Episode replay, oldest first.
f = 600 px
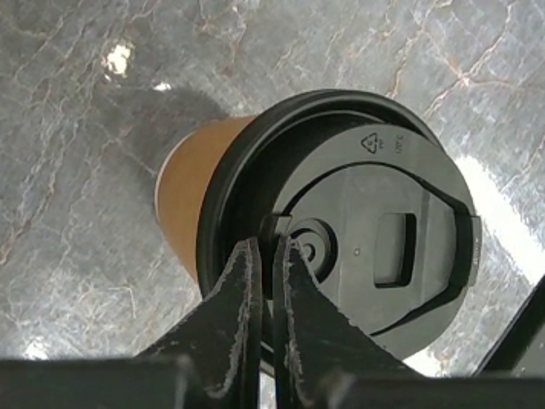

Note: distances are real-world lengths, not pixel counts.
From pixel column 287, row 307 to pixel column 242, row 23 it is 180 mm.
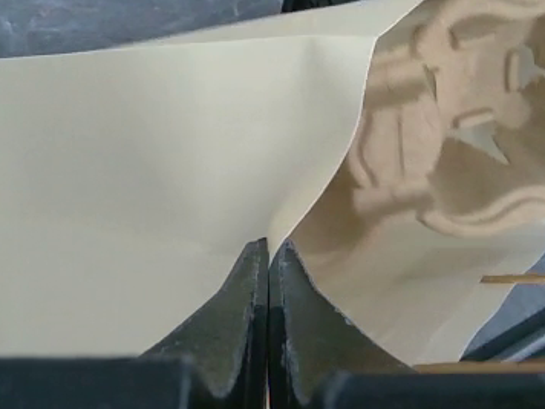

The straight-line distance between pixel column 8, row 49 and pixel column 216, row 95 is 326 mm.
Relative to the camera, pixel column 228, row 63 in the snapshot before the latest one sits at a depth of 255 mm.
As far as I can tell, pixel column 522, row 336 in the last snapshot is 665 mm from the camera.
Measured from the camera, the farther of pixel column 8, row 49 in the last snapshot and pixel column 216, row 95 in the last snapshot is pixel column 8, row 49 in the last snapshot.
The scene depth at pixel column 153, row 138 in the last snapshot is 161 mm.
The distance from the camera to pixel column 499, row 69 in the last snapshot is 247 mm.
